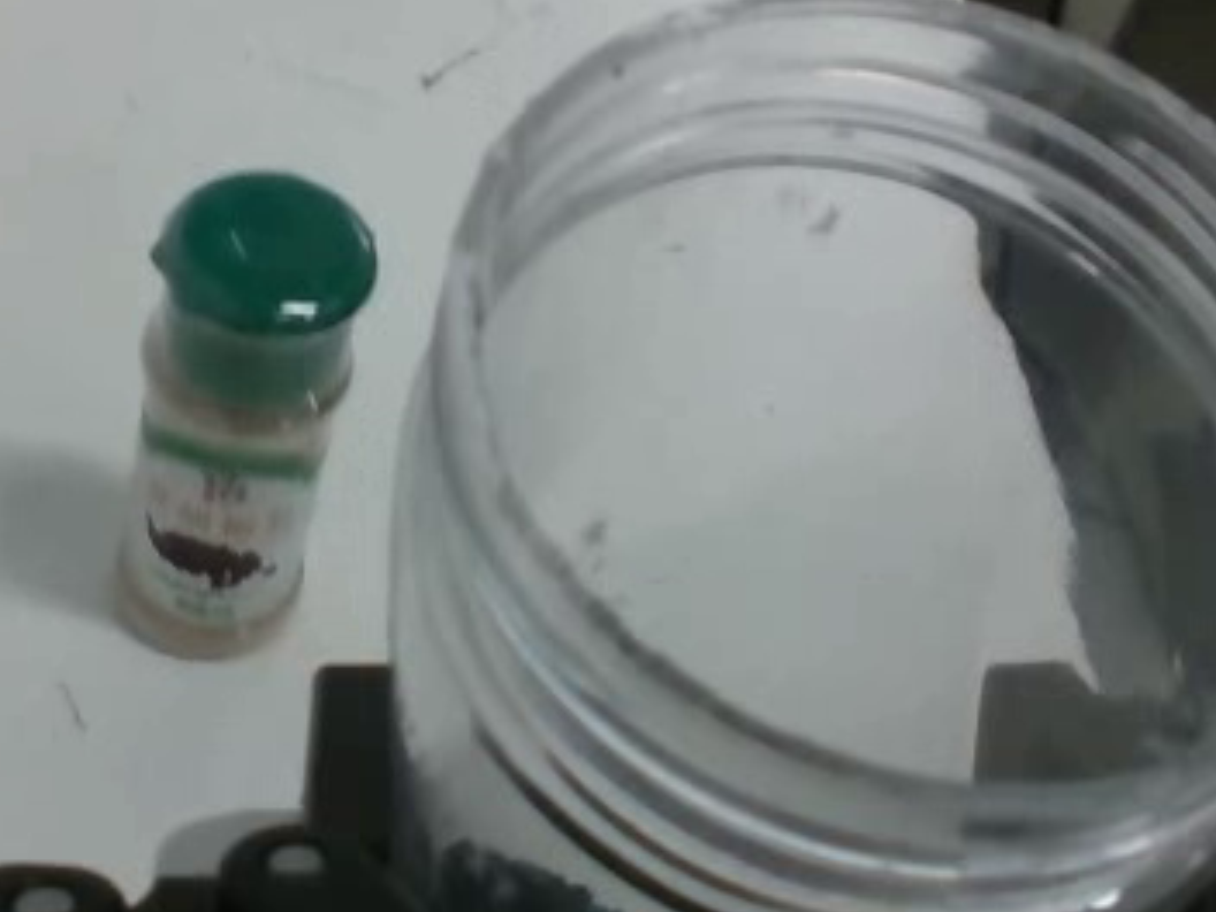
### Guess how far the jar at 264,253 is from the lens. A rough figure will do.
35 cm

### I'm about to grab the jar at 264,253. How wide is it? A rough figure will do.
3 cm

